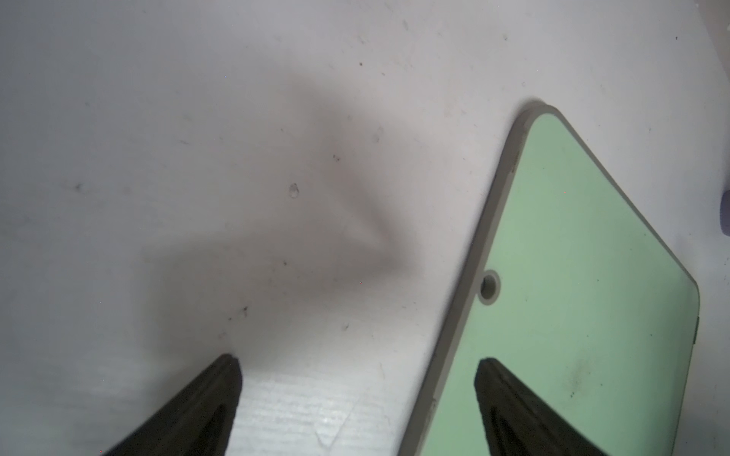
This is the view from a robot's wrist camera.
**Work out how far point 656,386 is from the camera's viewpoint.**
23.9cm

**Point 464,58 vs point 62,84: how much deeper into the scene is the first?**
6.2cm

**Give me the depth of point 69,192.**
7.6cm

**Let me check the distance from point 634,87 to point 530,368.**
23.9cm

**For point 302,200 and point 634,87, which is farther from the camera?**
point 634,87

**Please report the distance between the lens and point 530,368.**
16.0cm

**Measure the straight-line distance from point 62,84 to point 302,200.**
7.6cm

